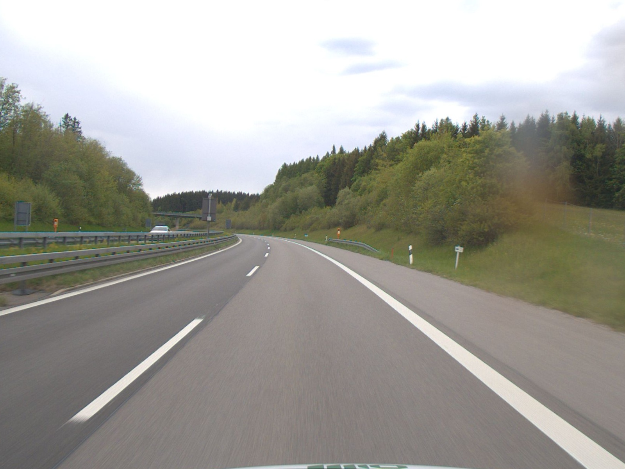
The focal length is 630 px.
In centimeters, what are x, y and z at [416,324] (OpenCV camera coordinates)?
(175, 145, 1061)

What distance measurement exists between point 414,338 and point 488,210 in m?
27.3

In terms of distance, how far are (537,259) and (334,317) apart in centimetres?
1626

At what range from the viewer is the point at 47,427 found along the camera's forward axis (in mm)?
5047

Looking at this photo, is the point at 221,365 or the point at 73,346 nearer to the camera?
the point at 221,365

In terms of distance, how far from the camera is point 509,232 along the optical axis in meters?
34.7

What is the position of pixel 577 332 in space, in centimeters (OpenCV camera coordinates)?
(421, 148, 993)

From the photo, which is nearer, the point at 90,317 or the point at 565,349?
the point at 565,349

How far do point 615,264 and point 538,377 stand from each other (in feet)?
55.8

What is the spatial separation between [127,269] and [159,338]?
14536mm

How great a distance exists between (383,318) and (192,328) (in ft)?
11.3

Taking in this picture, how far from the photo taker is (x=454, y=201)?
46.5 m

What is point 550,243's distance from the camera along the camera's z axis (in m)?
29.2

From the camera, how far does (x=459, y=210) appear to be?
128 feet

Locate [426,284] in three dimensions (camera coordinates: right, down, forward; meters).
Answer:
(3.47, 1.45, 19.15)

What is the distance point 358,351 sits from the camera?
8305 mm

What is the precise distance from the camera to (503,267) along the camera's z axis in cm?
2724

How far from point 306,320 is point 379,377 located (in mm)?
4602

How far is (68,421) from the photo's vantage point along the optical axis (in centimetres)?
516

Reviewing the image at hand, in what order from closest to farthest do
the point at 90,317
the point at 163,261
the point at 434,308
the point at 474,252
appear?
the point at 90,317
the point at 434,308
the point at 163,261
the point at 474,252

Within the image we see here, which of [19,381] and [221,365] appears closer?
[19,381]

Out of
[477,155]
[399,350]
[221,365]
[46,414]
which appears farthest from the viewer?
[477,155]

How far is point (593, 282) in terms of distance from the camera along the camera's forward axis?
18.5 m
